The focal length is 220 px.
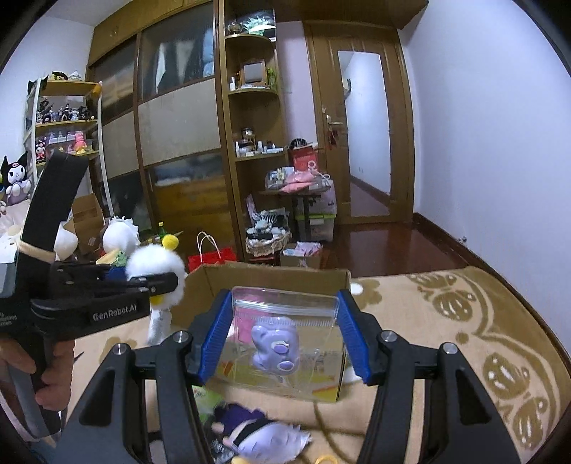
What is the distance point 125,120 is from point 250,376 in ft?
6.01

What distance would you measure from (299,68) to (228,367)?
6.702ft

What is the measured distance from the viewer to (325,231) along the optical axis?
1.61m

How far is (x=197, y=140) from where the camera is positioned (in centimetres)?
121.9

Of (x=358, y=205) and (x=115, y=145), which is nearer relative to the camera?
(x=115, y=145)

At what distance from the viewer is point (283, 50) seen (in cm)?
141.9

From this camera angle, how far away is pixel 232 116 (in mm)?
1196

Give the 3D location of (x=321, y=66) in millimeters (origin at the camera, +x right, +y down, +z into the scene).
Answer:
(318, -1459, 1456)

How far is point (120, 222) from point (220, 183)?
0.69 m

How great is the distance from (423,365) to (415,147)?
84.77 inches

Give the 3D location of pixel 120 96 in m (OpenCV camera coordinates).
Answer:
(-1.294, -1.115, 1.101)

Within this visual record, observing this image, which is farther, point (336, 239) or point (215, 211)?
point (336, 239)

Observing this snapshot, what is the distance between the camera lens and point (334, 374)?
18.0 centimetres

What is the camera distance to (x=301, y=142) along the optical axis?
1625mm

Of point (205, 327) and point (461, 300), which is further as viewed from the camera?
point (461, 300)

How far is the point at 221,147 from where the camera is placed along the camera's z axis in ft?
4.02

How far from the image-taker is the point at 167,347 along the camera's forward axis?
67 millimetres
